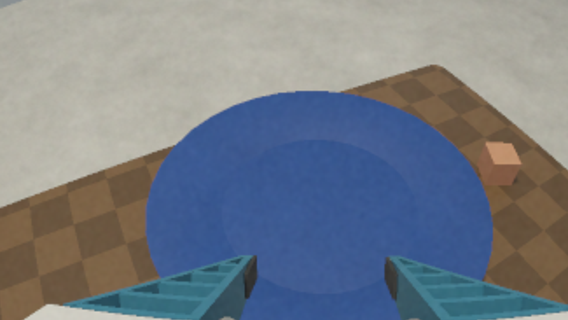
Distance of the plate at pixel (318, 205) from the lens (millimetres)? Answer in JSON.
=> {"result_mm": 318}
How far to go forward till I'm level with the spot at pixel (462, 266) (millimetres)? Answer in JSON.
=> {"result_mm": 117}
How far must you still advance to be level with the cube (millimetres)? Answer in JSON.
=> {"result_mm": 177}
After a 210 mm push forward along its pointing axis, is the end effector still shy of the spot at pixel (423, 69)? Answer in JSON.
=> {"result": true}
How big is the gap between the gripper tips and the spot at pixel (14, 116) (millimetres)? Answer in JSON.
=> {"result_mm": 385}
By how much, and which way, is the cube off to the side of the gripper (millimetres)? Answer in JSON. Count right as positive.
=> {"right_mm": 137}
